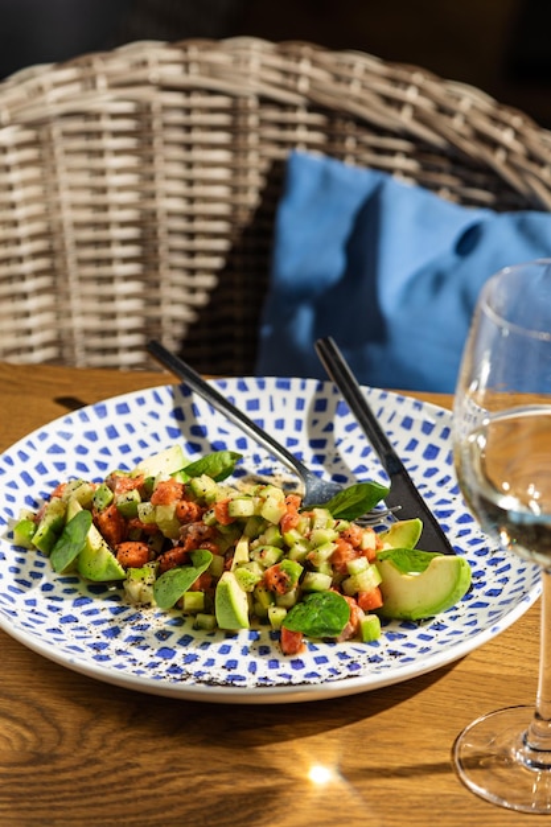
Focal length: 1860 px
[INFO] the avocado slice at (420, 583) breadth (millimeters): 32
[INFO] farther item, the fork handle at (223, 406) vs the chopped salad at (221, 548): fork handle
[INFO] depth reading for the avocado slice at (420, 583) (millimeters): 891
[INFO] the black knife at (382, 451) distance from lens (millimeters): 1027
